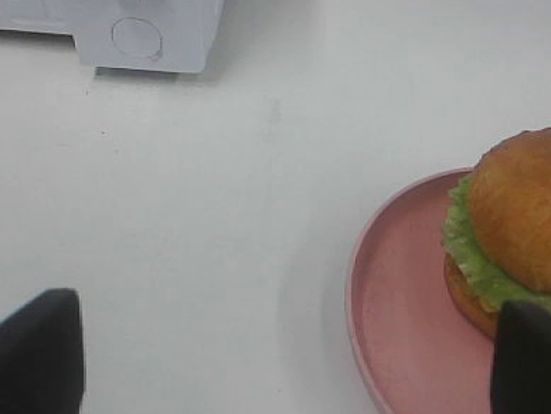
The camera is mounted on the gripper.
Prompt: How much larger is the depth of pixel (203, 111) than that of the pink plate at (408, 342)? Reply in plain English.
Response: By about 12.2 cm.

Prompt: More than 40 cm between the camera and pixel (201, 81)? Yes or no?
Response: yes

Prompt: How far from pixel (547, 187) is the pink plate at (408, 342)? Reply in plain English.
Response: They're about 11.1 cm apart.

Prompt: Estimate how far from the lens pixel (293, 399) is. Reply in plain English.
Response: Close to 36.9 cm.

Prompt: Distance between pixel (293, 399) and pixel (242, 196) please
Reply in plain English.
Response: The distance is about 13.9 cm.

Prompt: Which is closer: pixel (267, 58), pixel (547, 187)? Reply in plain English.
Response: That's pixel (547, 187).

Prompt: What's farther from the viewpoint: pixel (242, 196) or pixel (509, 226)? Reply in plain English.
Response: Pixel (242, 196) is the more distant one.

